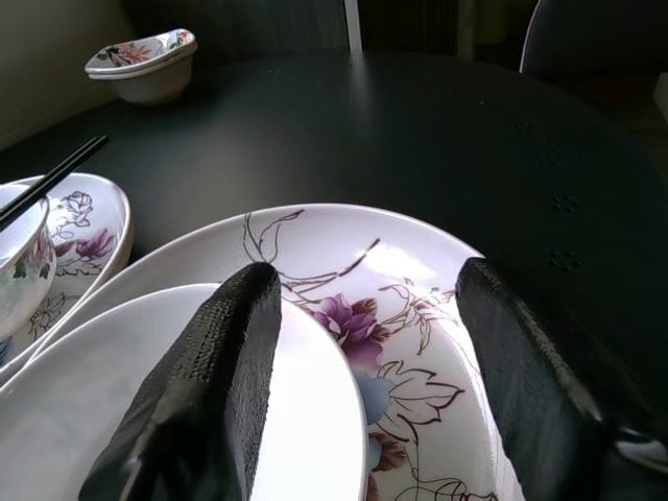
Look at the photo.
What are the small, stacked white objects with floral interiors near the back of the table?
Stacked bowls.
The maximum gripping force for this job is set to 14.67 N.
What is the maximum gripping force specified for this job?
The maximum gripping force is 14.67 N.
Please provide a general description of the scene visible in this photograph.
Several pieces of white tableware, many with floral decoration, rest on a dark table. Two black gripper fingers extend into the foreground near the plates, and a small stack of bowls stands toward the back. A dark, slender utensil lies across the tableware on the left.
Report the depth difference of pixel (x=304, y=160) with respect to pixel (x=318, y=295). Use millimetres. Roughly is fine.
137
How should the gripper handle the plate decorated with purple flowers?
Gently, by the rim, keeping it level.
I'd like the distance from the camera to the white floral plate located at (x=418, y=312). Use millimetres. Roughly is fine.
176
Estimate the distance between the camera and pixel (x=135, y=72). Use millimetres. Roughly is fine.
459
distance from camera to pixel (x=88, y=308) in millimetres? Roughly is fine.
184
